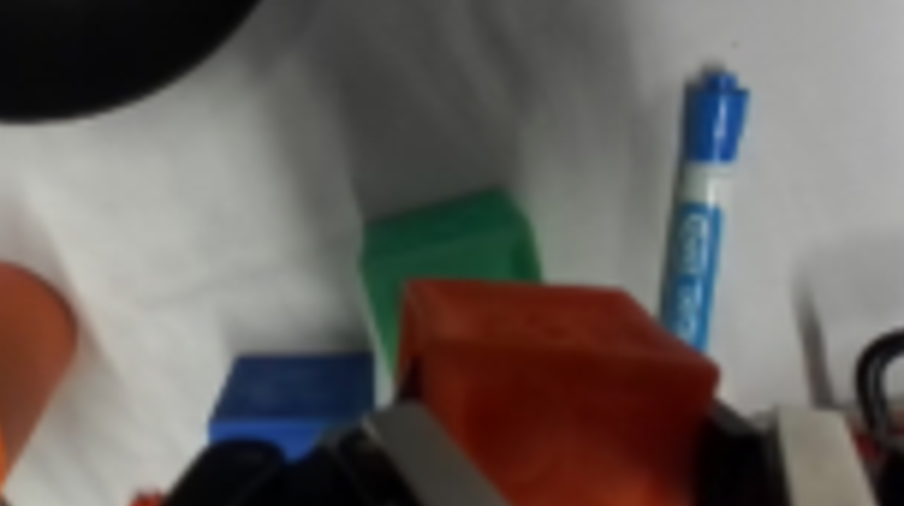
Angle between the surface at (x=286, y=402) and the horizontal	88°
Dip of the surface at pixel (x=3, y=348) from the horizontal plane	82°
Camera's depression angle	74°
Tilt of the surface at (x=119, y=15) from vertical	40°
